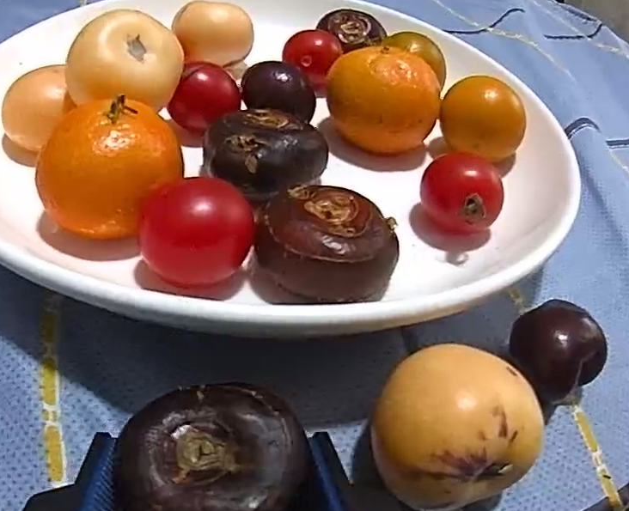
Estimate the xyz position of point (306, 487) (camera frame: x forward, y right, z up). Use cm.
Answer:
(10.6, 0.0, -5.0)

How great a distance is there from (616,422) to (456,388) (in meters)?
0.086

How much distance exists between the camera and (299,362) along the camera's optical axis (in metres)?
0.147

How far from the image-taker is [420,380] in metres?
0.113

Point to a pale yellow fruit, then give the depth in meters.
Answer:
[456,427], 0.103 meters

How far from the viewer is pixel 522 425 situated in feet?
0.345

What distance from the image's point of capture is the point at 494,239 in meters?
0.180

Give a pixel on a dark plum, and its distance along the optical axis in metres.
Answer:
(558, 351), 0.139 metres

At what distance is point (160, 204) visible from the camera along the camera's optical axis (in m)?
0.136

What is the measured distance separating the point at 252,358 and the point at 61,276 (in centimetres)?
5.9

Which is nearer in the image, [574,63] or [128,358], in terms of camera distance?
[128,358]

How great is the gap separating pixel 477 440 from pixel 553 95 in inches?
10.50

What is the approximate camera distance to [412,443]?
0.346 feet

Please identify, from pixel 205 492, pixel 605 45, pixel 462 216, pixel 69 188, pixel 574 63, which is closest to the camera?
pixel 205 492

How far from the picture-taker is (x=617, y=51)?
0.420m

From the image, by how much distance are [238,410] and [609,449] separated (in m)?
0.121

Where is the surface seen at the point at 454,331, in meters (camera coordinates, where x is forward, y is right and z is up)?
(0.165, 0.045, -0.023)

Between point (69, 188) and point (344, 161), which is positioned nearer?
point (69, 188)

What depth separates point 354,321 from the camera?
0.115 metres

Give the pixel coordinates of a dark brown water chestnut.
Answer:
(214, 474)
